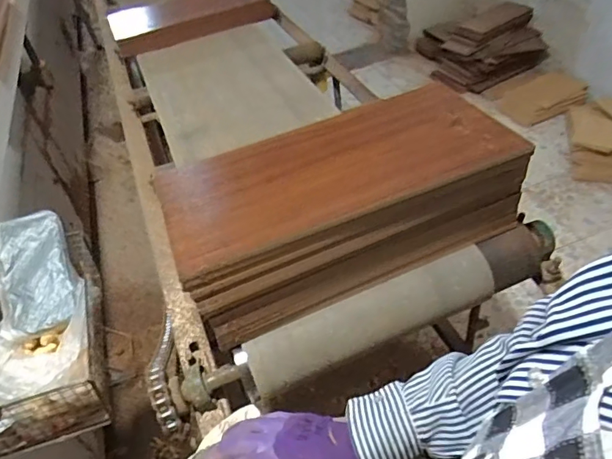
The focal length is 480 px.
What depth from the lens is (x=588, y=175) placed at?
209.1cm

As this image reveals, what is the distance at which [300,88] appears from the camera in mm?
1283

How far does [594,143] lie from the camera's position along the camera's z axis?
7.127ft

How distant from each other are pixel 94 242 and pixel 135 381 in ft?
2.223

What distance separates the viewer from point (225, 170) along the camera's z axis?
72.5 cm

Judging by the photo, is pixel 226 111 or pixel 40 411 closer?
pixel 40 411

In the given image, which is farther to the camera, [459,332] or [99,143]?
[99,143]

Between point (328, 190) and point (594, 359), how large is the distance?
0.438m

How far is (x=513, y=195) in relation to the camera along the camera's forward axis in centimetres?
75.1

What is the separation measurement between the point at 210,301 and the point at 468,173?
384 millimetres

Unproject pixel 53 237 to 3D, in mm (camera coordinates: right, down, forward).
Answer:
(-349, 11, 664)

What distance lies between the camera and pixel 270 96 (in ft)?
4.136

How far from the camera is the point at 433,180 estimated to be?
644 millimetres

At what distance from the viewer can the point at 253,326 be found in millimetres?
673

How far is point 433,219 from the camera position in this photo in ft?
2.258

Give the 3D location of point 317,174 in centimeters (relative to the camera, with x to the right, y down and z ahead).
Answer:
(1.7, -8.1, 70.1)

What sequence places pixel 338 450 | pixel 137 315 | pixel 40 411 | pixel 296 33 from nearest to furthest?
pixel 338 450
pixel 40 411
pixel 137 315
pixel 296 33

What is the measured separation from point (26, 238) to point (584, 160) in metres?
2.208

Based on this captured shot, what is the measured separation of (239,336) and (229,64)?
100.5cm

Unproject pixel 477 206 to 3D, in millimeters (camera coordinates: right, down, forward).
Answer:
(258, -35, 723)

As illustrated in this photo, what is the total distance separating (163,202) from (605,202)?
6.178 ft

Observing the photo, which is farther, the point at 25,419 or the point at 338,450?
the point at 25,419

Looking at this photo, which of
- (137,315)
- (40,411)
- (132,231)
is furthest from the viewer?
(132,231)
